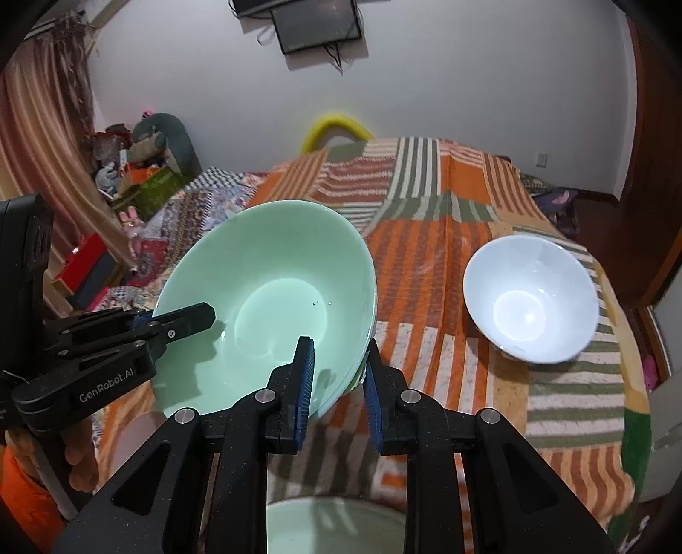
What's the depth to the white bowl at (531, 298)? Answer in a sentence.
The camera sees the white bowl at (531, 298) at a depth of 223 millimeters.
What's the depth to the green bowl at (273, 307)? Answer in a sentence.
The camera sees the green bowl at (273, 307) at a depth of 170 millimeters.
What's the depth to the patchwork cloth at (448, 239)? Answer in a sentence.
The camera sees the patchwork cloth at (448, 239) at a depth of 292 millimeters.
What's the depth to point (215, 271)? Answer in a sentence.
The camera sees point (215, 271) at a depth of 171 millimeters.
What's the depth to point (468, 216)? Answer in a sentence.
The camera sees point (468, 216) at a depth of 356 millimeters.
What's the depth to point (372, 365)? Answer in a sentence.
The camera sees point (372, 365) at a depth of 92 millimeters.
